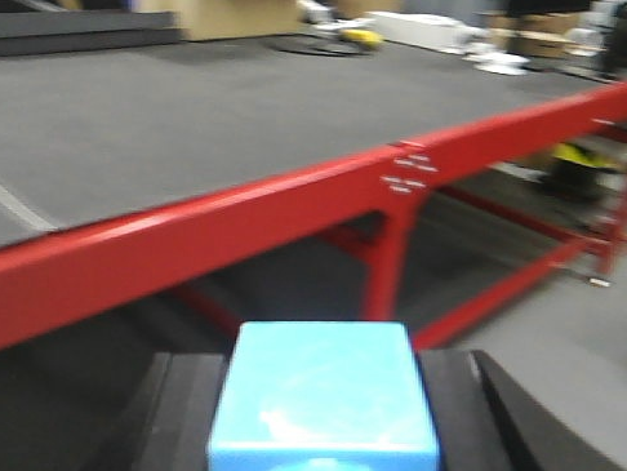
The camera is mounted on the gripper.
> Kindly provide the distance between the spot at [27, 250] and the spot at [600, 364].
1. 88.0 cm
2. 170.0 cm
2
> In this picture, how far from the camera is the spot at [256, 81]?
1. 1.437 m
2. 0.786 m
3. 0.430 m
1
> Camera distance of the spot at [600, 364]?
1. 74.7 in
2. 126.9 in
1
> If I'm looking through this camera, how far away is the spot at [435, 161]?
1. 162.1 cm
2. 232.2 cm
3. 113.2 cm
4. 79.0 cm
3
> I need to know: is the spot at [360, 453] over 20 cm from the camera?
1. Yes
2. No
2
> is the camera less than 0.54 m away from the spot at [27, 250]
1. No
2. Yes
1
